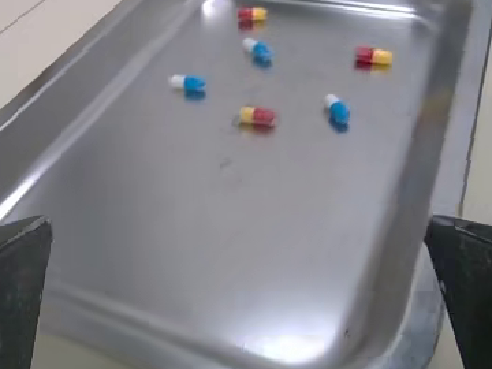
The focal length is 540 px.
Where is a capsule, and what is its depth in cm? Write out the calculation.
Pixel: (254, 116)
Edge pixels: (238, 117), (276, 117)
Size in the image = 276 - 238 = 38 px
Actual size ~ 1.9 cm
Depth = focal length * actual size / size in the image = 540 * 1.9 / 38 = 27.0 cm
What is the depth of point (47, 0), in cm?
39.7
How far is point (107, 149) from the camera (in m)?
0.267
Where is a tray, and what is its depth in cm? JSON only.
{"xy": [252, 267], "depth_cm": 21.0}
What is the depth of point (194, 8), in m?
0.371
